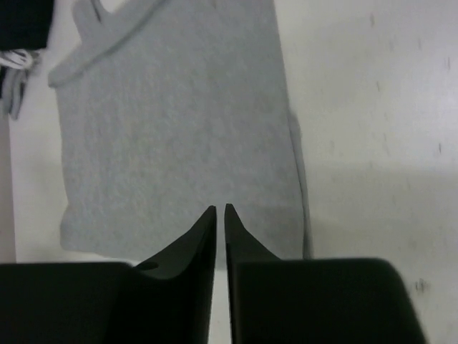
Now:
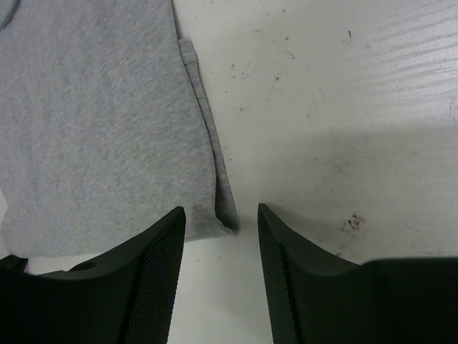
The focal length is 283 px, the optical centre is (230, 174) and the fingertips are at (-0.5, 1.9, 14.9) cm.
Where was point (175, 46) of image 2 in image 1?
[284, 117]
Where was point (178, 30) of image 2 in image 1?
[289, 105]
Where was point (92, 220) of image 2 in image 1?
[165, 235]
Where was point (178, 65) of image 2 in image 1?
[285, 133]
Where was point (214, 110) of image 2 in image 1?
[308, 176]
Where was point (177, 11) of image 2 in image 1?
[288, 88]
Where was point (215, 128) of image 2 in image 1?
[307, 190]
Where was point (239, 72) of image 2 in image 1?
[338, 151]
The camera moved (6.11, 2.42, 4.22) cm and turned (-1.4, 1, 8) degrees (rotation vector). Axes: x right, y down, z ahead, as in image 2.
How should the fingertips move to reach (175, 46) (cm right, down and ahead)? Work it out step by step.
Match in image 1: (284, 117)
Lens distortion: small
Without the rotation = (284, 117) rotated by (1.4, -1, -8) degrees = (270, 103)
Disparity in x = 270 − 175 = 95 px
Pixels from centre = 270 − 230 = 40 px
Depth = (focal length × move right − pixels from centre × move ahead) ÷ disparity = (283 × 6.11 − 40 × 4.22) ÷ 95 = (1729.13 − 168.8) ÷ 95 = 1560.33 ÷ 95 = 16.4 cm
Right of the camera = (x − centre x) × depth ÷ focal length = (175 − 230) × 16.4 ÷ 283 = -3.2 cm
Down from the camera = (y − centre y) × depth ÷ focal length = (46 − 174) × 16.4 ÷ 283 = -7.4 cm
From the fingertips = (right, down, depth) − fingertips = (-3.2, -7.4, 16.4) − (-0.5, 1.9, 14.9) = (-2.7, -9.3, 1.5) cm
Between the fingers? no
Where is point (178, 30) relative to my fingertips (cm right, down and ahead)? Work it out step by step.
Match in image 1: (289, 105)
Lens distortion: small
Without the rotation = (289, 105) rotated by (1.4, -1, -8) degrees = (274, 91)
Disparity in x = 274 − 178 = 96 px
Pixels from centre = 274 − 230 = 44 px
Depth = (focal length × move right − pixels from centre × move ahead) ÷ disparity = (283 × 6.11 − 44 × 4.22) ÷ 96 = (1729.13 − 185.68) ÷ 96 = 1543.45 ÷ 96 = 16.1 cm
Right of the camera = (x − centre x) × depth ÷ focal length = (178 − 230) × 16.1 ÷ 283 = -3.0 cm
Down from the camera = (y − centre y) × depth ÷ focal length = (30 − 174) × 16.1 ÷ 283 = -8.2 cm
From the fingertips = (right, down, depth) − fingertips = (-3.0, -8.2, 16.1) − (-0.5, 1.9, 14.9) = (-2.5, -10.1, 1.2) cm
Between the fingers? no
